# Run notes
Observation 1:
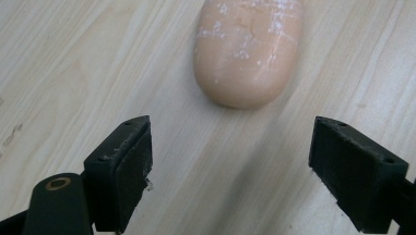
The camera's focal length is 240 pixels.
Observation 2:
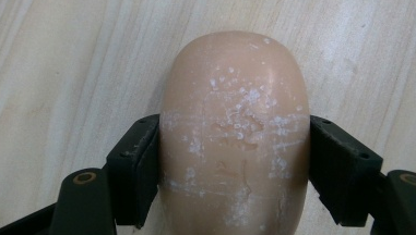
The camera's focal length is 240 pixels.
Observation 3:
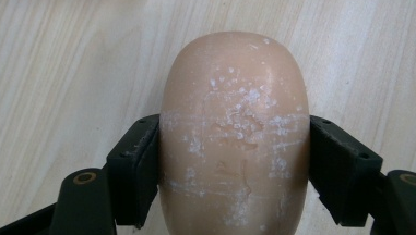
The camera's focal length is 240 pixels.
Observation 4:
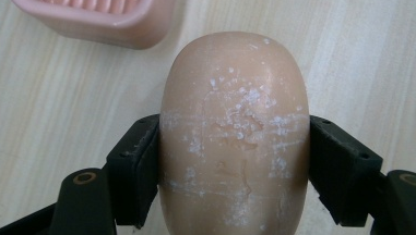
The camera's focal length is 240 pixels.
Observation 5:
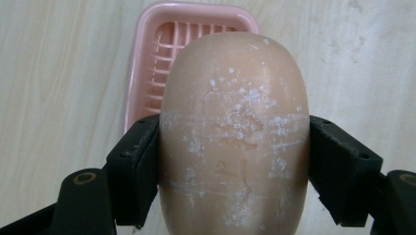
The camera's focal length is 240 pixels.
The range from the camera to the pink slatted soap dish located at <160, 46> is 17.4 cm.
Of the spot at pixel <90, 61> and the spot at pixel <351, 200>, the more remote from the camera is the spot at pixel <90, 61>.
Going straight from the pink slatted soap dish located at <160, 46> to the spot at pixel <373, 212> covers 15.7 cm.
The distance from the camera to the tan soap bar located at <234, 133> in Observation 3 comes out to 7.3 cm.
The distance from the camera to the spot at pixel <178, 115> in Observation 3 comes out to 7.8 cm.
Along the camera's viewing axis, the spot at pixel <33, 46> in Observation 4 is 16.2 cm out.
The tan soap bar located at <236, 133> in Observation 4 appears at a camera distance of 7.3 cm.
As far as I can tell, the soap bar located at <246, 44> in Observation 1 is 12.1 cm from the camera.
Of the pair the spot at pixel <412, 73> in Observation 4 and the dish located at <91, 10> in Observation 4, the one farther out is the spot at pixel <412, 73> in Observation 4.
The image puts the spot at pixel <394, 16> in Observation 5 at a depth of 17.8 cm.
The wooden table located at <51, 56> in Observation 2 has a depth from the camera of 11.3 cm.
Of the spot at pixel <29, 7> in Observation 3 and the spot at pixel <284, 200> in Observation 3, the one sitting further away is the spot at pixel <29, 7> in Observation 3.
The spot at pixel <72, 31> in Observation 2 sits 11.3 cm from the camera.
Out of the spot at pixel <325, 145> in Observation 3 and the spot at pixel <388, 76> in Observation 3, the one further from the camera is the spot at pixel <388, 76> in Observation 3.
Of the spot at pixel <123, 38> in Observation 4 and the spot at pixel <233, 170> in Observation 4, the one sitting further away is the spot at pixel <123, 38> in Observation 4.
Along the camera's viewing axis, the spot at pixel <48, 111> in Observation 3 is 14.0 cm out.
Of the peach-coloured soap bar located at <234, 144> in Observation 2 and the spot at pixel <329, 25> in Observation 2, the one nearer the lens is the peach-coloured soap bar located at <234, 144> in Observation 2.
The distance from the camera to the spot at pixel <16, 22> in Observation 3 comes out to 14.2 cm.
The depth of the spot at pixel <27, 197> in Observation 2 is 11.3 cm.
